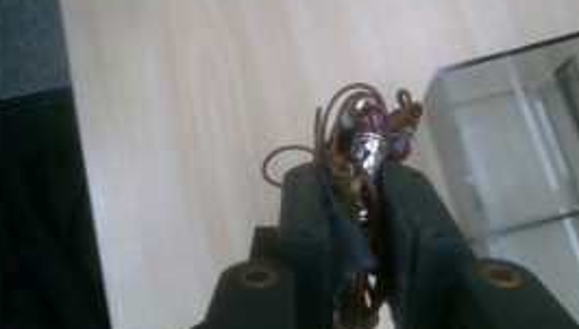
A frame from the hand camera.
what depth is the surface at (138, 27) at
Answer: It's about 23.6 centimeters away.
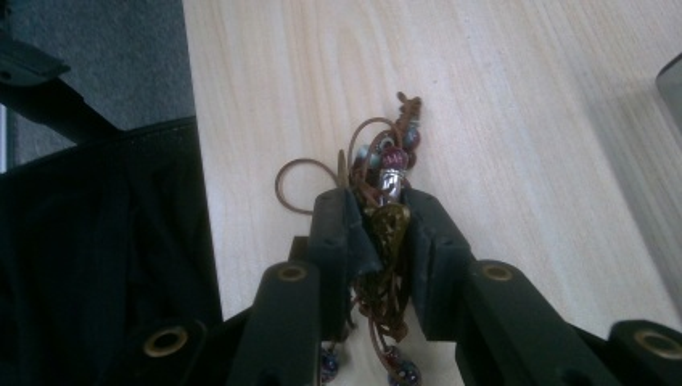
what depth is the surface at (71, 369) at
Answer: It's about 20.1 centimeters away.
